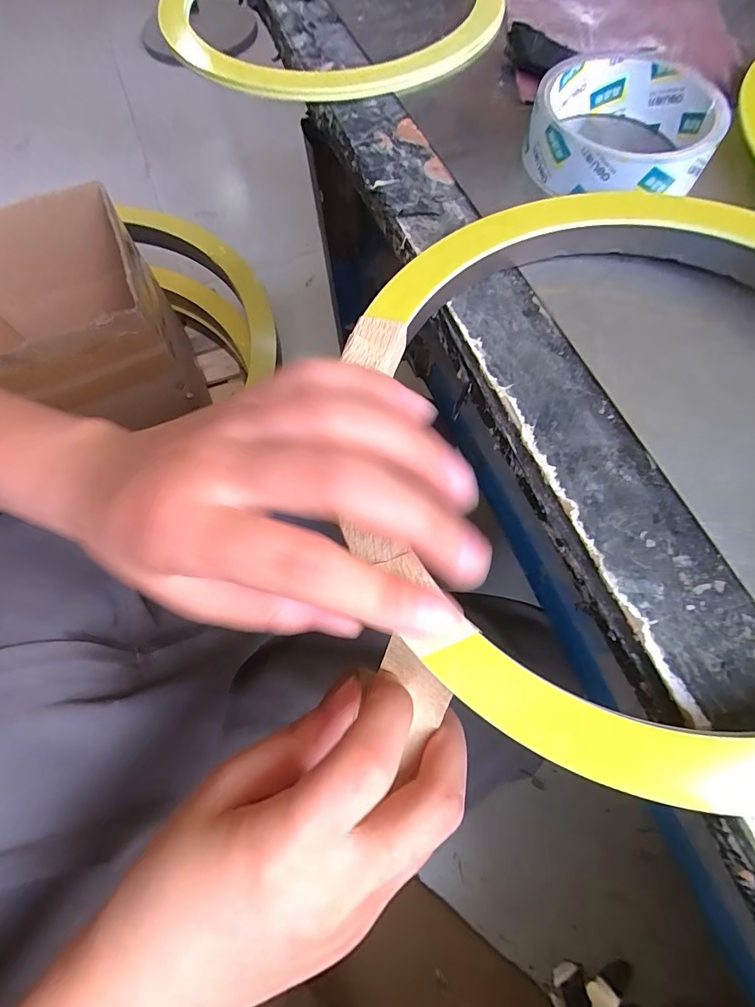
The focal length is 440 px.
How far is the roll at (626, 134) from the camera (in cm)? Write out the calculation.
Opposite edges: (528, 124), (730, 124)
Physical size ≈ 10.1 cm
Size in the image = 730 − 528 = 202 px
Distance = focal length × physical size ÷ size in the image = 440 × 10.1 ÷ 202 = 22.0 cm
